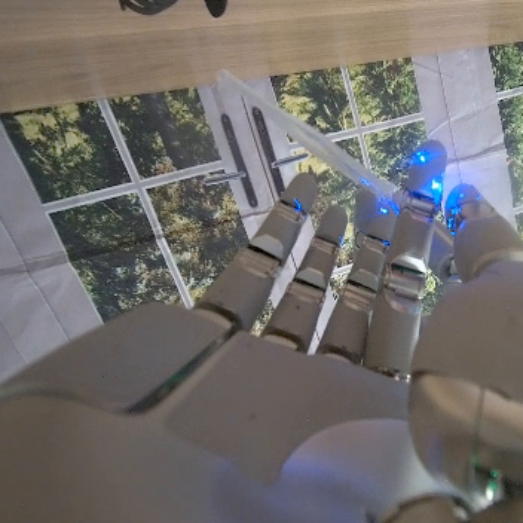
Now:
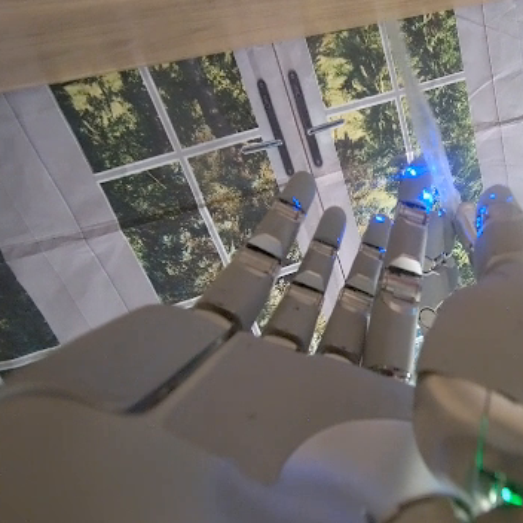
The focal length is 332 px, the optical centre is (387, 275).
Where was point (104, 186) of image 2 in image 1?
[53, 216]
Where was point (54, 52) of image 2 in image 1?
[4, 82]
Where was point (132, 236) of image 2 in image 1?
[82, 269]
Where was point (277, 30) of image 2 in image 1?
[240, 69]
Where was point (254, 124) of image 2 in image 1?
[217, 156]
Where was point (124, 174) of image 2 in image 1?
[76, 204]
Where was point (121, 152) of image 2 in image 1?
[74, 182]
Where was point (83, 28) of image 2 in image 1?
[37, 61]
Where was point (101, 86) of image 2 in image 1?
[56, 117]
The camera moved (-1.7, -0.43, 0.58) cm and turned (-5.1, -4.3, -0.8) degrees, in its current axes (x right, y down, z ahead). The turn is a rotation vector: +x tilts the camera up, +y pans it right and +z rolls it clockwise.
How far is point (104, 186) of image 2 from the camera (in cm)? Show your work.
In image 1: (53, 216)
Lens distortion: small, but non-square pixels can throw off triangulation
Depth by eye: about 46.6 cm
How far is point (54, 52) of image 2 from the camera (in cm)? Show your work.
In image 1: (4, 82)
Lens distortion: small, but non-square pixels can throw off triangulation
Depth by eye: about 34.0 cm
